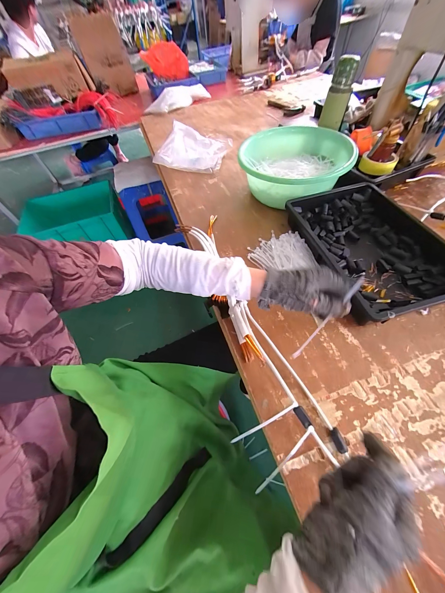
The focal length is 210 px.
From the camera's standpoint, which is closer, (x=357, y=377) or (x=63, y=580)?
(x=63, y=580)

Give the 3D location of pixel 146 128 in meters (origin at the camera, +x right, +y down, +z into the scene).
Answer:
(-0.378, -0.836, 1.040)

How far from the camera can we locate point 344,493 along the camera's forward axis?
0.19 m

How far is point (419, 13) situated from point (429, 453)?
104.1cm

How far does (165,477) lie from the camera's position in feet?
1.29

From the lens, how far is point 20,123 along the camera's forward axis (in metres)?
1.05

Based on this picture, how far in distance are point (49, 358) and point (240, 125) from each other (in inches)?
46.87

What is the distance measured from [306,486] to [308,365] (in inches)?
6.66

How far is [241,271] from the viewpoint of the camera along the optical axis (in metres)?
0.29

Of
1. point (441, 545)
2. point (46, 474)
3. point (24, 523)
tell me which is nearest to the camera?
point (24, 523)

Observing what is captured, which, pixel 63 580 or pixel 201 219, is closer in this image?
pixel 63 580

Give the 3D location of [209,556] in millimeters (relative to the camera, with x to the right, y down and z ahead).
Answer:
(-21, 423, 340)

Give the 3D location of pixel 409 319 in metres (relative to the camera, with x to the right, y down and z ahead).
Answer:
(0.368, 0.046, 0.413)

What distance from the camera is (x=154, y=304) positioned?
1.30m

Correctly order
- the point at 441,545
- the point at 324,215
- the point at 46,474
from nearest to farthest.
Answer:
the point at 46,474, the point at 441,545, the point at 324,215

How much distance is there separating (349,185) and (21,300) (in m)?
0.72

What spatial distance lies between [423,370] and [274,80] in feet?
5.35

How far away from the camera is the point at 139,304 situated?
129.5cm

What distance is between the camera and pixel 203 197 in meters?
0.69

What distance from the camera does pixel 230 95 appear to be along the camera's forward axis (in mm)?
1202

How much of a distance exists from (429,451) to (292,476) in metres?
0.20

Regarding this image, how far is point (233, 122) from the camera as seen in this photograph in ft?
3.35
